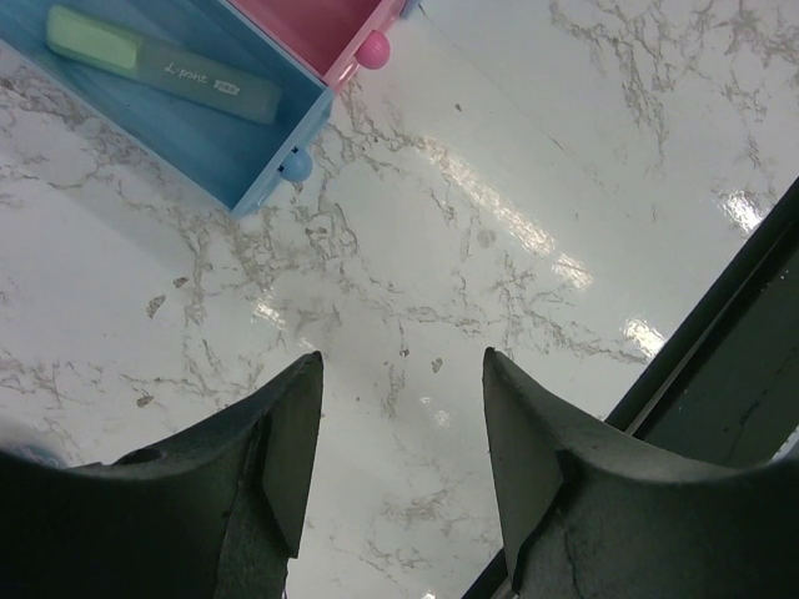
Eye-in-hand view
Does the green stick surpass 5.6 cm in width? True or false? False.
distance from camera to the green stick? Approximately 25.6 cm.
